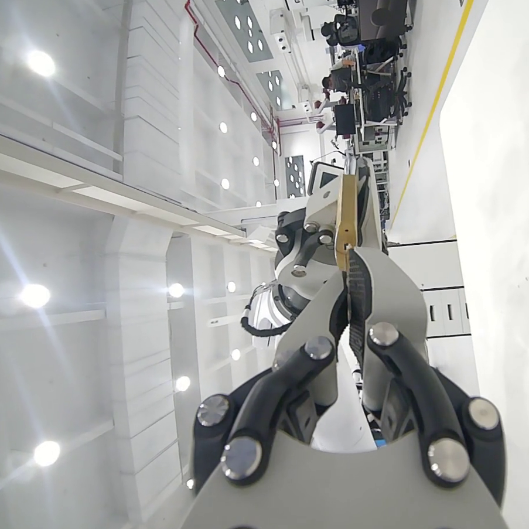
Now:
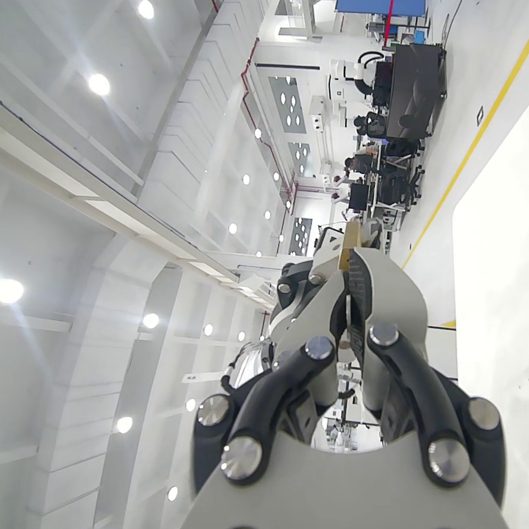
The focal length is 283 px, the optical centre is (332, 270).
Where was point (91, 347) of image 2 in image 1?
[130, 326]
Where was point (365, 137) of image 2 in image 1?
[338, 48]
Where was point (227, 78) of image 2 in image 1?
[171, 15]
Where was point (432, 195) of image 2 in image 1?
[423, 100]
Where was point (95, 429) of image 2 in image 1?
[159, 393]
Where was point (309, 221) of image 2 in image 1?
[299, 158]
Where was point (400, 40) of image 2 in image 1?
out of view
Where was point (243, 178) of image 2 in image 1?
[221, 127]
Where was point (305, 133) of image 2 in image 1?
[272, 57]
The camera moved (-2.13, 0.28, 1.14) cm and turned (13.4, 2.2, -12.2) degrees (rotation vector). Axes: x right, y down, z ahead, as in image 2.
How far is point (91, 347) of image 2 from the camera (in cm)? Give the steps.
In image 1: (130, 326)
Lens distortion: too large to triangulate
Estimated depth ≈ 232.1 cm
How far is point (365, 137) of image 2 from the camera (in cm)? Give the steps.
In image 1: (338, 48)
Lens distortion: too large to triangulate
Estimated depth ≈ 446.1 cm
